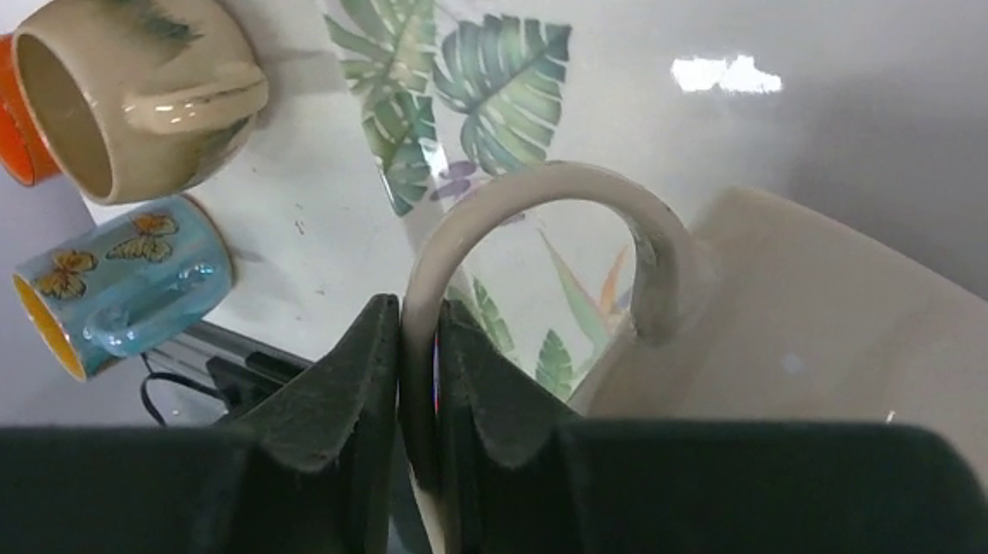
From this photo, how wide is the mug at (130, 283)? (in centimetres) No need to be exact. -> 9 centimetres
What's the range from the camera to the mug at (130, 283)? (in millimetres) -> Around 418 millimetres.
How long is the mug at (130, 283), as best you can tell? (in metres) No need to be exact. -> Maybe 0.13 metres.
